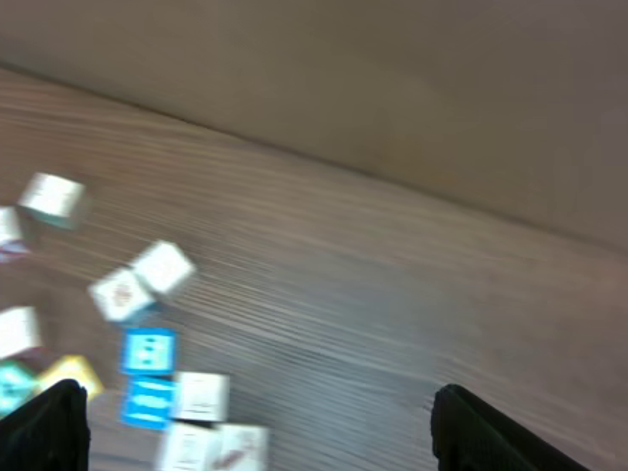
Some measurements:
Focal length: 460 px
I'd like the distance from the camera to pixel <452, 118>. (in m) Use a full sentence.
The range from the camera to pixel <452, 118> is 0.313 m.
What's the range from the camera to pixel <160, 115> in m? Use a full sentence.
In camera coordinates, pixel <160, 115> has a depth of 0.410 m.
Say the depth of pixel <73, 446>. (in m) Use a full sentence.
Measured from the camera, pixel <73, 446> is 0.083 m away.
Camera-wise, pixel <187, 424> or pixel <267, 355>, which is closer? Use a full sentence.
Looking at pixel <187, 424> and pixel <267, 355>, the camera sits closer to pixel <187, 424>.
